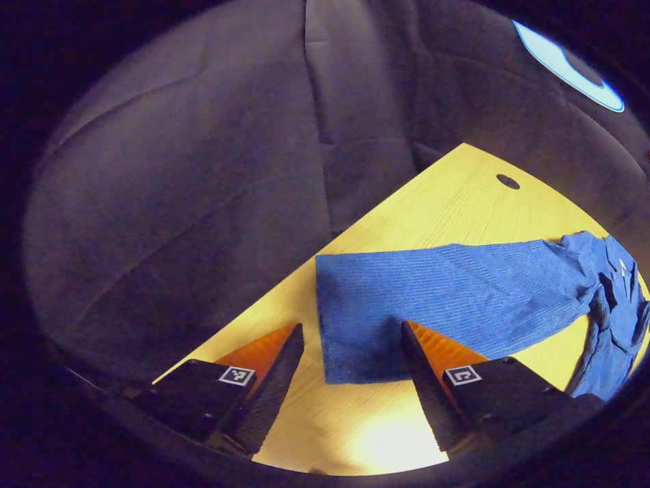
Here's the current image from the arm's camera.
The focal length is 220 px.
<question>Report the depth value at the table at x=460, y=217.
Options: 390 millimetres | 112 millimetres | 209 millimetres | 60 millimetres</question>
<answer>209 millimetres</answer>
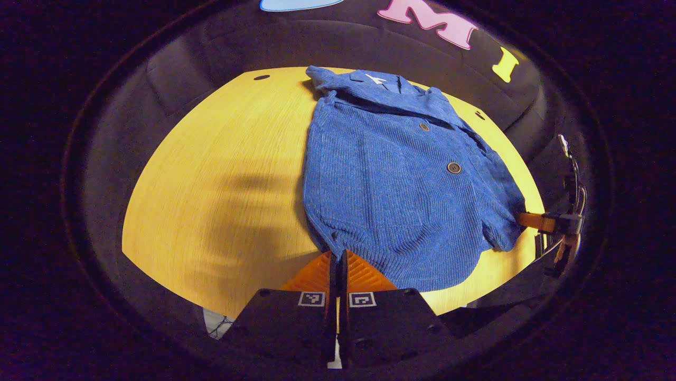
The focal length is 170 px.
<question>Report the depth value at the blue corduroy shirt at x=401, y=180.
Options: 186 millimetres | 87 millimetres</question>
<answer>186 millimetres</answer>
